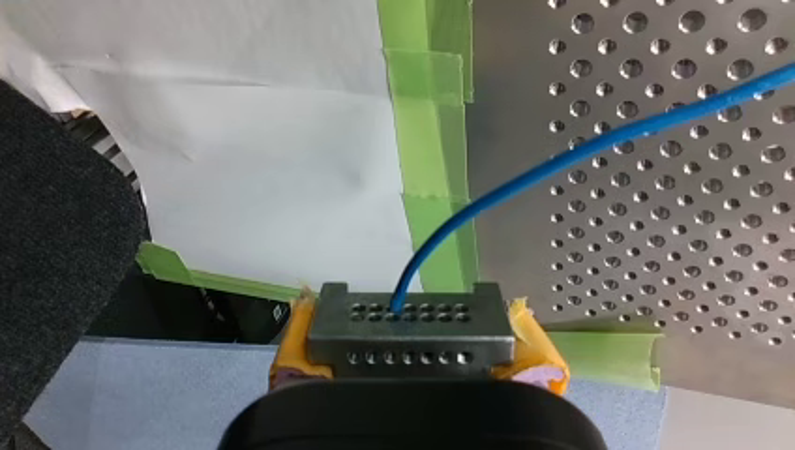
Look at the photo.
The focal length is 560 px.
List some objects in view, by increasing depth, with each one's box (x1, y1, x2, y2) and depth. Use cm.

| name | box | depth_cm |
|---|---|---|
| perforated metal plate | [467, 0, 795, 362] | 29.0 |
| white paper sheet | [0, 0, 388, 98] | 29.1 |
| white paper sheet | [64, 69, 412, 291] | 38.6 |
| dark gray office chair | [0, 82, 142, 450] | 44.1 |

